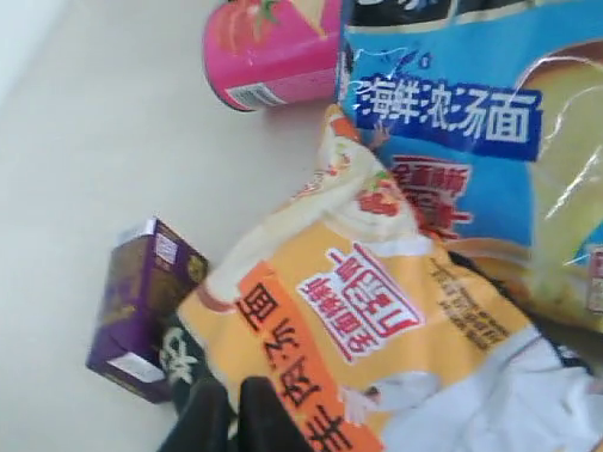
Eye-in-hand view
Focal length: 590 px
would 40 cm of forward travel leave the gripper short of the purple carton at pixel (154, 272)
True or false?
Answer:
False
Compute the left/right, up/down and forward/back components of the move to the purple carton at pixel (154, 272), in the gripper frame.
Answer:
Left: 4.0 cm; down: 4.1 cm; forward: 18.7 cm
